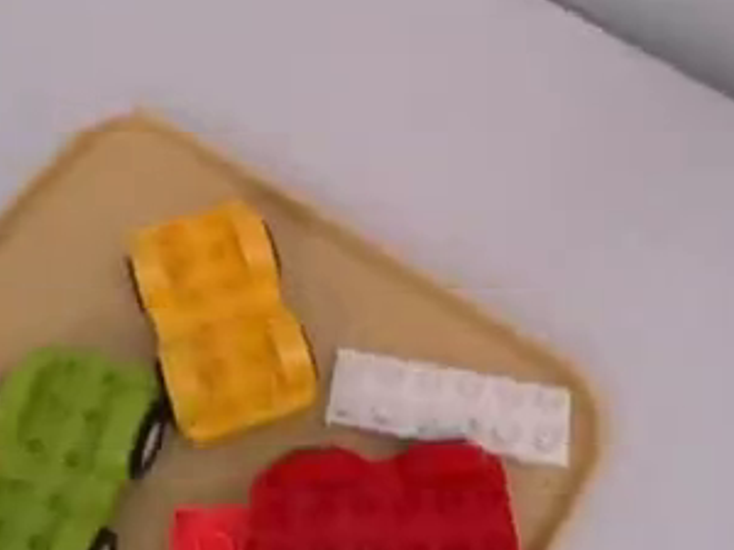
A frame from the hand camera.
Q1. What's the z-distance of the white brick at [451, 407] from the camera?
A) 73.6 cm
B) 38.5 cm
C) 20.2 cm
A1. B

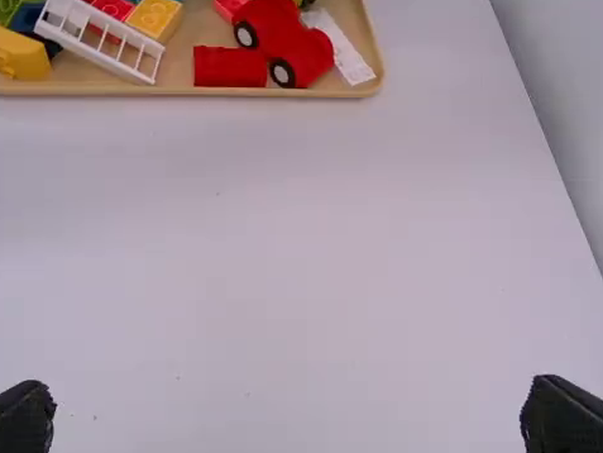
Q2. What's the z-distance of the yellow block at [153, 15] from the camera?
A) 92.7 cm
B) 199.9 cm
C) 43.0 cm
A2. C

